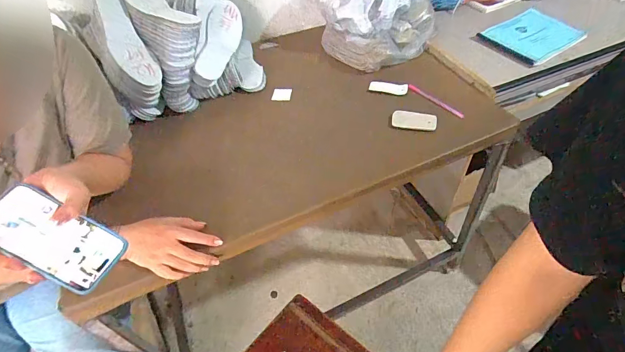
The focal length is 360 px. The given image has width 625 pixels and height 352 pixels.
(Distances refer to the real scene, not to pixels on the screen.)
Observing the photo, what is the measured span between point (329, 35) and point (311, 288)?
92.5 centimetres

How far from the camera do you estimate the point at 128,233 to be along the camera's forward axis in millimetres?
644

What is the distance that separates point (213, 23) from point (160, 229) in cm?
60.6

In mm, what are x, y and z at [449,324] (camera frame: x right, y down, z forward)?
(510, 545, 1276)

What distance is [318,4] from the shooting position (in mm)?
1136

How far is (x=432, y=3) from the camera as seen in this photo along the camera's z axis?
1.09 m

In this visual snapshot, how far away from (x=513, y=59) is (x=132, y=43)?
41.11 inches

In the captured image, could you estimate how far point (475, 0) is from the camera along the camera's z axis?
118.9cm

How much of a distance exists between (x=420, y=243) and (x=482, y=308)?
1105 mm

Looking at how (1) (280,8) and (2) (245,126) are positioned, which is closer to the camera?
(2) (245,126)

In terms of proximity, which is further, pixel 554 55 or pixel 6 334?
pixel 554 55

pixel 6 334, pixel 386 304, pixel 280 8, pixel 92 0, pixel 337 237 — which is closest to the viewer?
pixel 6 334

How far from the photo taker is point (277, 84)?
101.2cm

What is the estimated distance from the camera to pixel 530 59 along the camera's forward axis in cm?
102.4

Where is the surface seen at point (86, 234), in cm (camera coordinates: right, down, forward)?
(-30.1, 7.8, 51.0)

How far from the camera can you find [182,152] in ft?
3.14

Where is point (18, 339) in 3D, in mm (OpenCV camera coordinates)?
(-594, 332, 787)

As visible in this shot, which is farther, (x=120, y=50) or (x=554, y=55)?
(x=554, y=55)

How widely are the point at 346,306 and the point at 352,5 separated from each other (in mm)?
980

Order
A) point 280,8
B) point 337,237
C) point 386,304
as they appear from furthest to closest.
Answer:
1. point 337,237
2. point 386,304
3. point 280,8

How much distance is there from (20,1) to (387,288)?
135.1 cm

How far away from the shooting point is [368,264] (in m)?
1.45

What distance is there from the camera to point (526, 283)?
0.36m
